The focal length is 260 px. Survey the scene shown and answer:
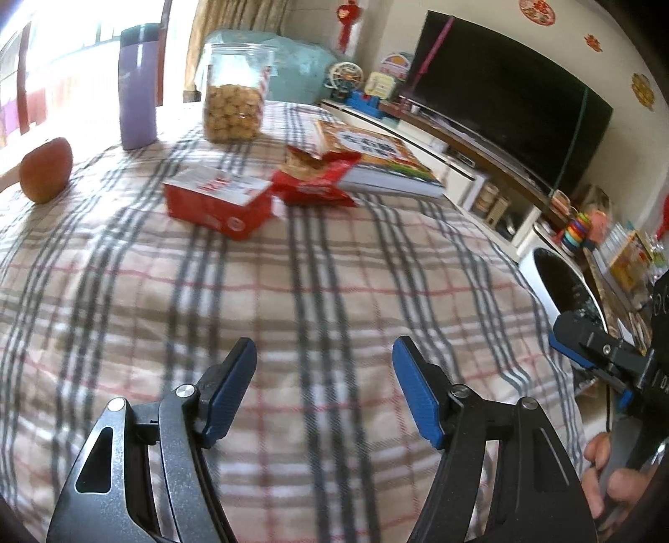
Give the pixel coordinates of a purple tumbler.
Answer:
[138,88]

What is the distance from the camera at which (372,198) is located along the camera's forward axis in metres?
0.274

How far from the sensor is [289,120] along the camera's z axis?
0.430 meters

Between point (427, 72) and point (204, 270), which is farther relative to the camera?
point (427, 72)

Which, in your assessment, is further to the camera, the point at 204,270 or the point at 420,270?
the point at 420,270

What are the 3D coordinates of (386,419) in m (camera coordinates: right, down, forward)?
(0.036, 0.082, 0.127)

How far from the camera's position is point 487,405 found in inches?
2.48

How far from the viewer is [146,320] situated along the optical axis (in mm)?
127

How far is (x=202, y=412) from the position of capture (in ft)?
0.233

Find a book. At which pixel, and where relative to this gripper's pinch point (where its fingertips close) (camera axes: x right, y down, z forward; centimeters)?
(376, 163), offset (6.7, -17.3, 16.4)

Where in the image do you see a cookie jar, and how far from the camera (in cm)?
(234, 100), 27.4 cm

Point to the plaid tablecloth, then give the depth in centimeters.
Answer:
(293, 293), 16.7 centimeters

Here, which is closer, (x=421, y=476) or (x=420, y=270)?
(x=421, y=476)

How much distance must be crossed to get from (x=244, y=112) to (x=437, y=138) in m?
1.293

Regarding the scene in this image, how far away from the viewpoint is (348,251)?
0.676 feet

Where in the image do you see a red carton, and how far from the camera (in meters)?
(220, 201), 0.169 meters

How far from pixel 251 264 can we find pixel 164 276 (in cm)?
6.1

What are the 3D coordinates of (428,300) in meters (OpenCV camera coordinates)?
(0.084, 0.020, 0.192)

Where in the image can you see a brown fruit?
(46, 171)

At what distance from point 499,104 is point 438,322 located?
150.8 centimetres

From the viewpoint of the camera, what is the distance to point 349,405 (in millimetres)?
129

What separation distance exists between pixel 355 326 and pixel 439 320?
0.241 ft

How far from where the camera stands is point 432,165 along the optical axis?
4.093 ft
